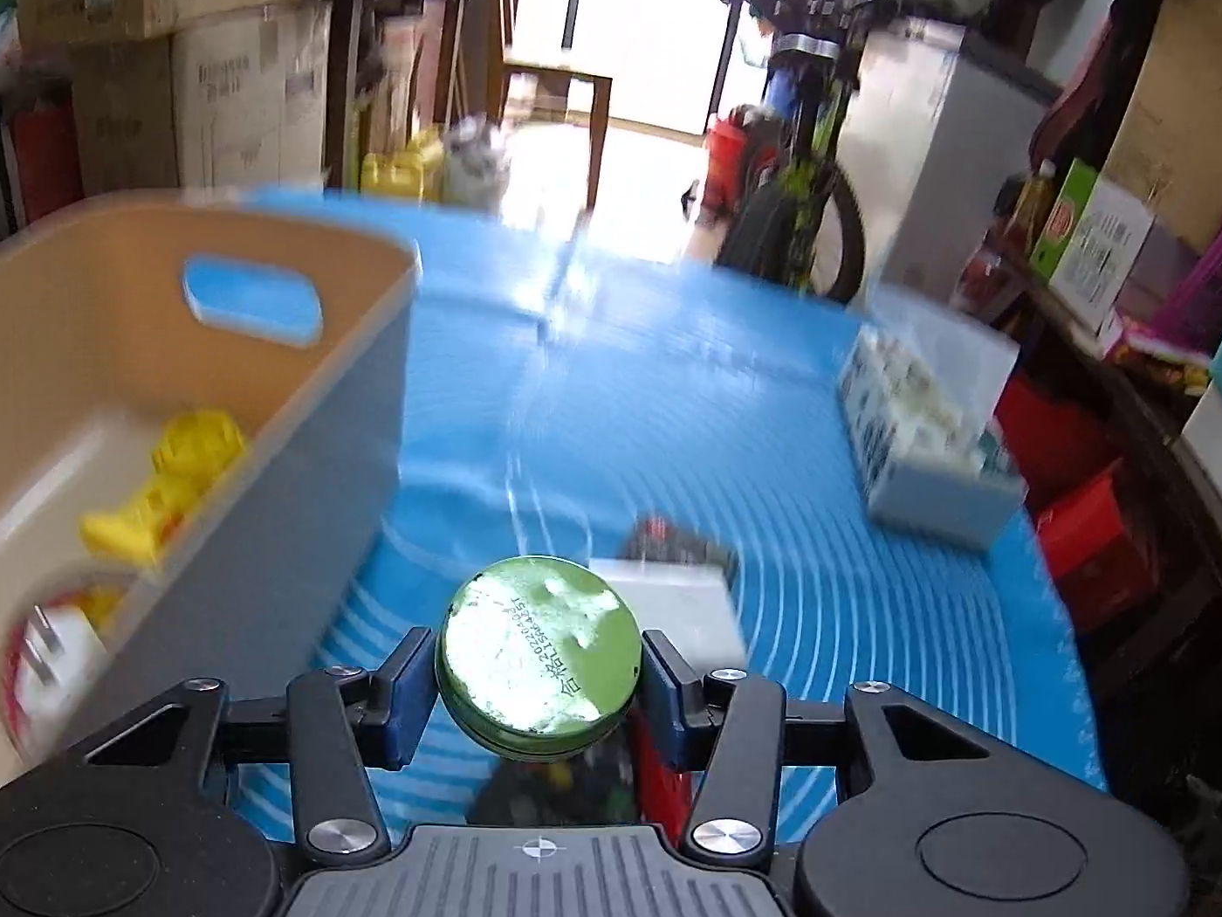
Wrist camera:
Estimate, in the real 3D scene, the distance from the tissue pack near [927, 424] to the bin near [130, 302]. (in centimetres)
roughly 42.0 cm
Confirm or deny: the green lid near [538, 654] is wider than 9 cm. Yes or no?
no
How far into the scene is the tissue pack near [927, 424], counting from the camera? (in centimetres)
roughly 30.8 cm
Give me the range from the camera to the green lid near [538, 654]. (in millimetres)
roughly 119 mm
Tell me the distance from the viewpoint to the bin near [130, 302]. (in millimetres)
roughly 269 mm
